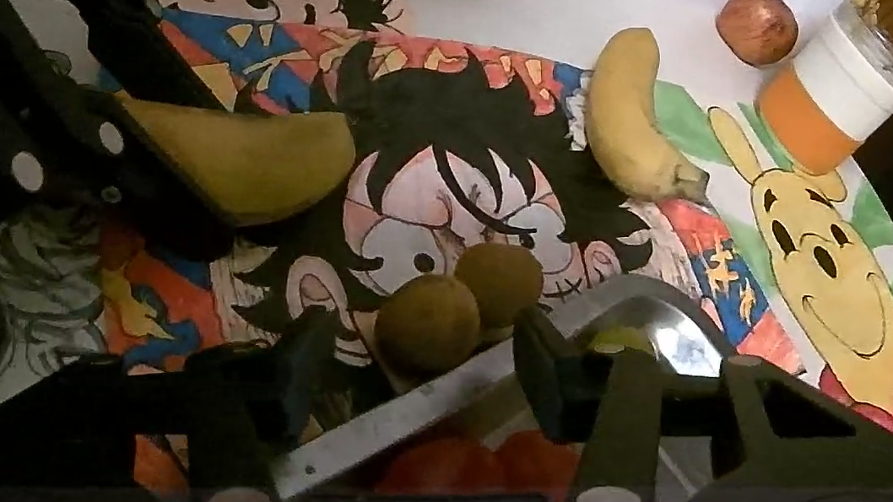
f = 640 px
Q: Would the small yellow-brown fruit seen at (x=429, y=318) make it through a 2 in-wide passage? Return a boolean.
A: true
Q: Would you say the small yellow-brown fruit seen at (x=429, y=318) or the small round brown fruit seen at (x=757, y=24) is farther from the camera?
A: small round brown fruit
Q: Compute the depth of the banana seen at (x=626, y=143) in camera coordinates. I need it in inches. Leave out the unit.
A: 9.9
